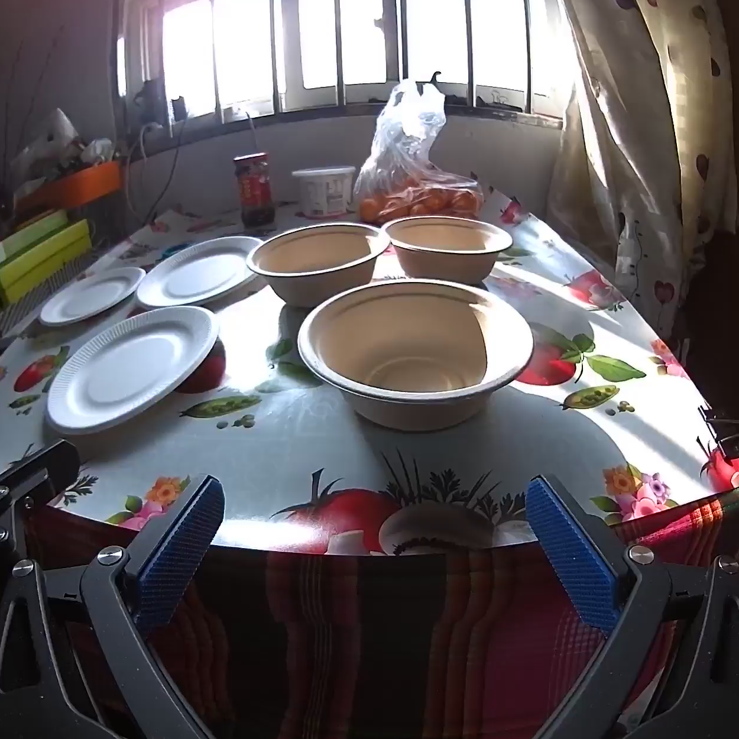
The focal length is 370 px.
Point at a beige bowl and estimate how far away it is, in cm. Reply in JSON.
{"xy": [417, 356], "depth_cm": 25.6}
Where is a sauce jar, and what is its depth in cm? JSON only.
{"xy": [253, 177], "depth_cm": 55.6}
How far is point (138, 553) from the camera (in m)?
0.07
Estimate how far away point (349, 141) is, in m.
0.67
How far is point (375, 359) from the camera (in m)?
0.25
